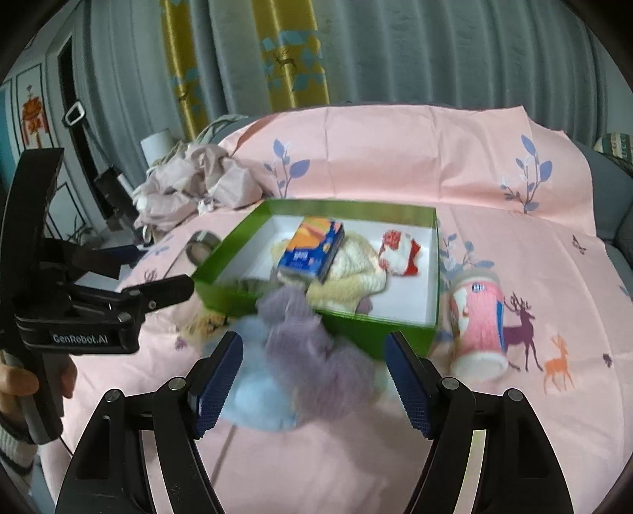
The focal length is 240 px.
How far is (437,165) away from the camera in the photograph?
0.44 metres

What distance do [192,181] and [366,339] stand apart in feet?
1.77

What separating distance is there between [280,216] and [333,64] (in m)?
0.77

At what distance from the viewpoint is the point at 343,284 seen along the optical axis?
0.861 ft

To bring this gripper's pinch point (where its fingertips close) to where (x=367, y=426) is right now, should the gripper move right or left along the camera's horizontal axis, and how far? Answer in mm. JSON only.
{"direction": "right", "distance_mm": 46}

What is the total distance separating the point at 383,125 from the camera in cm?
44.6

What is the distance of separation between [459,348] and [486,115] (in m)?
0.54

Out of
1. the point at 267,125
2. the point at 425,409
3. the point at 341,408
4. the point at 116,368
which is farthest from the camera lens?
the point at 267,125

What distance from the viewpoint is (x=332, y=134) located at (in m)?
0.48

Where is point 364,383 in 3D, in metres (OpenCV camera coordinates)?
(0.036, 0.081, 0.160)

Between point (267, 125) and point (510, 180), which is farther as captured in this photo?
point (267, 125)

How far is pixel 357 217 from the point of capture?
0.35 metres

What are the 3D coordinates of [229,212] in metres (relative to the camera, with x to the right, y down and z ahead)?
(-0.194, -0.134, 0.526)

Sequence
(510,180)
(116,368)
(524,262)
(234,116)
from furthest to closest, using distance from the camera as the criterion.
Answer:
(234,116) > (510,180) > (524,262) > (116,368)

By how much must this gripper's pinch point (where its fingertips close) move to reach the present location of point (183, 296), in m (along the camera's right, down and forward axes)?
(-0.085, -0.020, 0.012)

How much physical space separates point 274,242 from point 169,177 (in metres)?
0.35

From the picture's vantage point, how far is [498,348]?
0.16 meters

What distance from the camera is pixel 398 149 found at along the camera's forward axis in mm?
450

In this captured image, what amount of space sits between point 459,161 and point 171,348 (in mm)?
621

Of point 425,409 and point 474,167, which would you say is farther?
point 474,167

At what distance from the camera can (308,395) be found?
14.6cm

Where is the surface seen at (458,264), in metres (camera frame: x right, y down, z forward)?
(0.206, -0.009, 0.306)

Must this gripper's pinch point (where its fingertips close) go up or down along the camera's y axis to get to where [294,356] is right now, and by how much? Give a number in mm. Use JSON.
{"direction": "down", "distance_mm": 19}

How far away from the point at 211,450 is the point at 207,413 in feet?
0.56

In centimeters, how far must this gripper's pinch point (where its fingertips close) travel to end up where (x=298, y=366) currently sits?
3.5

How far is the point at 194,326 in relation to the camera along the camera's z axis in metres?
0.27

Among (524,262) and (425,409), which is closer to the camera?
(425,409)
